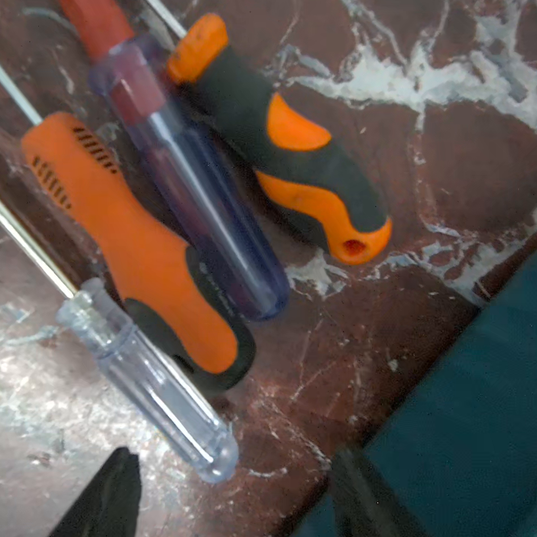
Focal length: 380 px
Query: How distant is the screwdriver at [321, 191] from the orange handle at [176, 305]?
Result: 48 millimetres
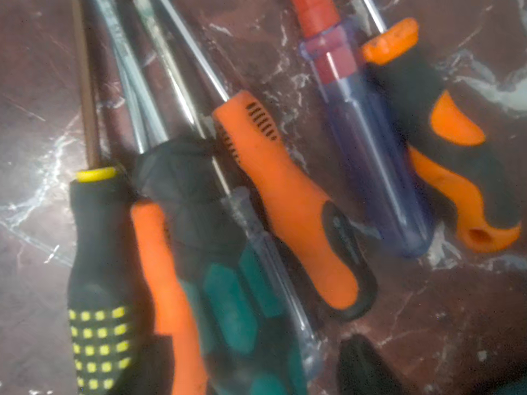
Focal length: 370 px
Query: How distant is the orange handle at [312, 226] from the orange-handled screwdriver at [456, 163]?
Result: 50 millimetres
